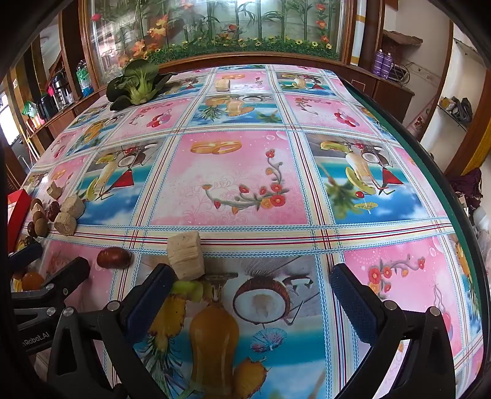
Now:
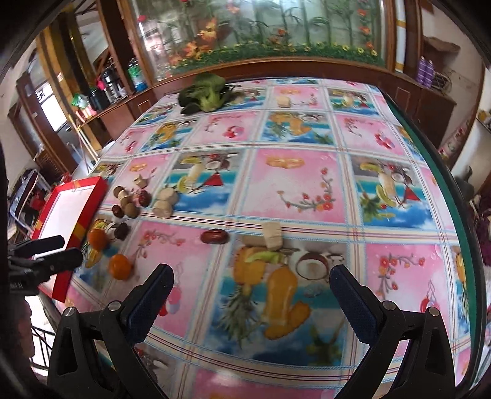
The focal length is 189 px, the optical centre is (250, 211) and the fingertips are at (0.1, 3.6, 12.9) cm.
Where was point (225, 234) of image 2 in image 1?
[126, 254]
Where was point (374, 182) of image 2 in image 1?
[341, 163]
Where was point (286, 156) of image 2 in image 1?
[218, 140]
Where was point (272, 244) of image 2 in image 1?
[186, 272]
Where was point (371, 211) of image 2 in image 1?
[343, 201]
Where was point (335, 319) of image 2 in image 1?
[308, 378]
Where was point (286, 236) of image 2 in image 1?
[214, 254]
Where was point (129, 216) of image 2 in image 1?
[40, 236]
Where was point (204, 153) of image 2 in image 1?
[121, 148]
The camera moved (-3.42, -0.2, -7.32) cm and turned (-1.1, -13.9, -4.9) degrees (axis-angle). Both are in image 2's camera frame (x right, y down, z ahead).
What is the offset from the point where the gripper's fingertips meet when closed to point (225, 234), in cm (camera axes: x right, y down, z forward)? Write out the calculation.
Same point in image 1: (126, 254)
Lens distortion: too large to triangulate
Depth ≈ 19.9 cm
Right of the camera = (x - centre x) × depth / focal length = (225 - 250) × 19.9 / 189 = -2.6 cm
Down from the camera = (y - centre y) × depth / focal length = (234 - 211) × 19.9 / 189 = 2.4 cm
From the fingertips = (right, down, depth) - fingertips = (-2.6, 2.4, 19.9) - (0.1, 3.6, 12.9) = (-2.7, -1.2, 7.0) cm
Would the fingertips close on that exact spot? no
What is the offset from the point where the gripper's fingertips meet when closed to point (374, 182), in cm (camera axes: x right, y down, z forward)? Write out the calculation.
Same point in image 1: (341, 163)
Lens distortion: too large to triangulate
Depth ≈ 22.0 cm
Right of the camera ≈ 17.2 cm
Down from the camera ≈ -4.0 cm
From the fingertips = (right, down, depth) - fingertips = (17.2, -4.0, 22.0) - (0.1, 3.6, 12.9) = (17.1, -7.6, 9.1) cm
Would the fingertips close on that exact spot? no
